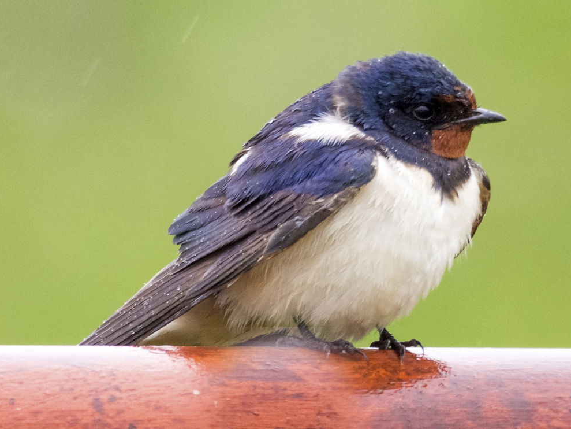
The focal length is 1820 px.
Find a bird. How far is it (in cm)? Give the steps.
Pixel: (323, 218)
Opposite edges: (79, 343), (482, 108)
Size in the image = sqrt((482 - 79)^2 + (343 - 108)^2) = 467 px
Actual size ≈ 13.3 cm
Distance = focal length * actual size / size in the image = 1820 * 13.3 / 467 = 51.8 cm
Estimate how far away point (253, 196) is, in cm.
52.8
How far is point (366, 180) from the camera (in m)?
0.507
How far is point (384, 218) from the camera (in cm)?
50.6
